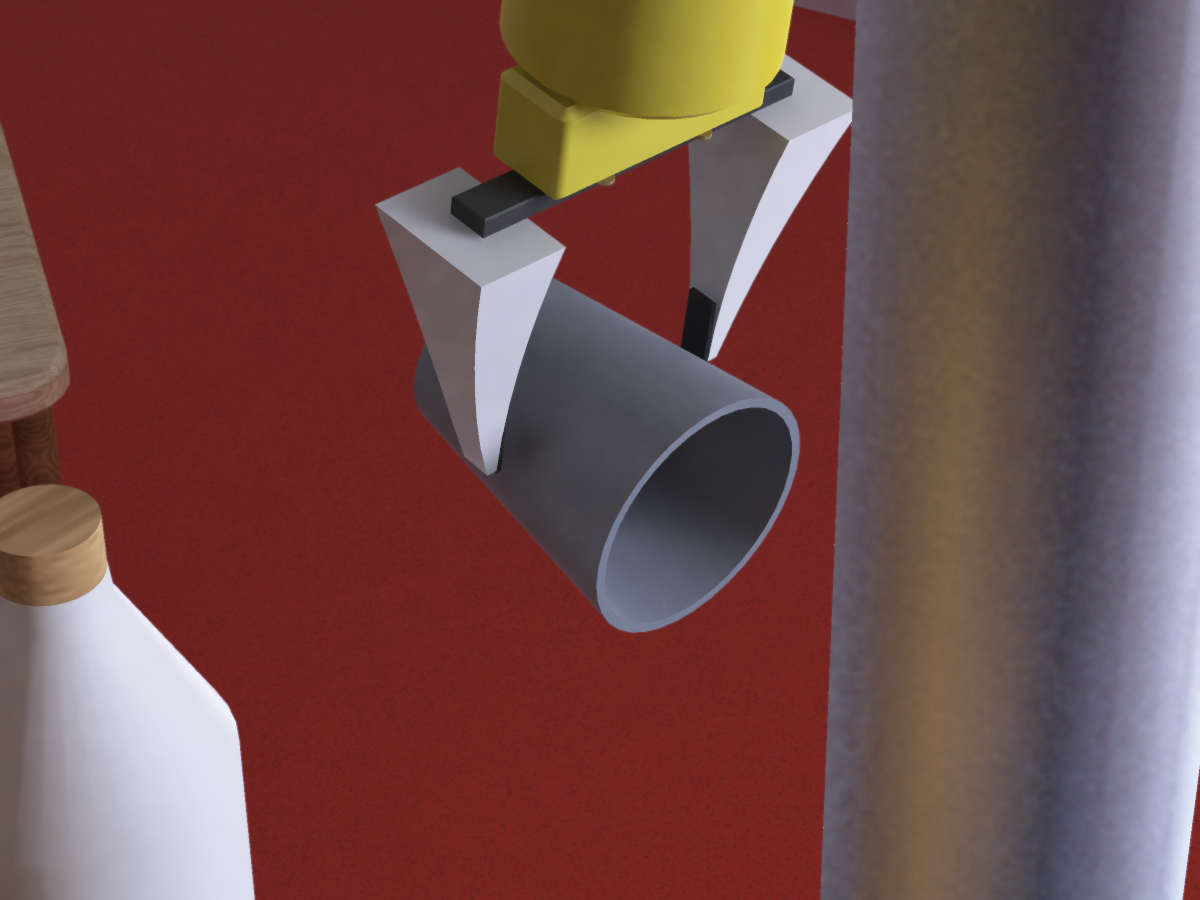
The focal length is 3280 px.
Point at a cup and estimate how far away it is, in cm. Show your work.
Location: (608, 443)
Edges: (515, 518), (696, 356)
Size in the image = √((696 - 515)² + (518 - 356)²) = 243 px
Physical size ≈ 6.5 cm
Depth = focal length × physical size / size in the image = 3280 × 6.5 / 243 = 87.7 cm
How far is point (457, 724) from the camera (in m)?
2.555
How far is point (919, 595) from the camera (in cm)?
53.7
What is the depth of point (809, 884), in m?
2.407
